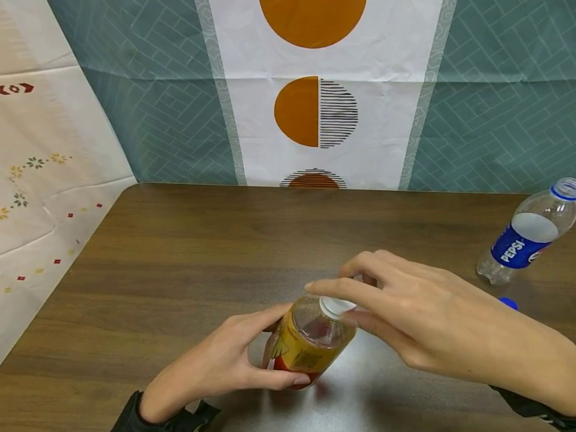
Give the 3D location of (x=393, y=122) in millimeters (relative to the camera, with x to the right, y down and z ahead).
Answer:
(190, -188, 583)

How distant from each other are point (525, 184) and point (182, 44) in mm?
689

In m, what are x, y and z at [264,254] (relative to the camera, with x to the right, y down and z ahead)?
(-0.042, 0.080, 0.610)

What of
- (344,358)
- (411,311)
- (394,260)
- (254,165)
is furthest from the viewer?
(254,165)

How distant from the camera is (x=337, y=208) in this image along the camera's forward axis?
0.680 metres

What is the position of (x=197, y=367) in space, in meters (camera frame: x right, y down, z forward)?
(-0.085, 0.159, 0.315)

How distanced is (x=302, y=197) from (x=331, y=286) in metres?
0.484

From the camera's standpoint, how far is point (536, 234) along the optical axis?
41.3 cm

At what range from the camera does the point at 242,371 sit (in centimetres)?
31.7

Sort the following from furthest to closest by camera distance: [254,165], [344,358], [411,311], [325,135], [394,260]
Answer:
[254,165], [325,135], [344,358], [394,260], [411,311]

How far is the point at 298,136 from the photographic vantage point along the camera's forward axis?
63.4 centimetres

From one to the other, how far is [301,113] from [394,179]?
243mm

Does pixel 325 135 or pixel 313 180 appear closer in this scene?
pixel 325 135

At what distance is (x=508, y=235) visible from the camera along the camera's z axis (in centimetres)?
44.1

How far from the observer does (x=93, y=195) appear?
0.789m

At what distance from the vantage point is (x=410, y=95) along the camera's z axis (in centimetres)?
54.4

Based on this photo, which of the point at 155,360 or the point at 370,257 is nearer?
the point at 370,257

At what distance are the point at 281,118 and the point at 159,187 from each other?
1.113 ft

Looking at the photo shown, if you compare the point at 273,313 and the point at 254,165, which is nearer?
the point at 273,313

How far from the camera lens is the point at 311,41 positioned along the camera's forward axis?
1.660ft

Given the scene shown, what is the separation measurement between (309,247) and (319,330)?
1.072 feet

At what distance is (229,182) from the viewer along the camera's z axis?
2.442 ft

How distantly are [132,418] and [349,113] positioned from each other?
1.836ft
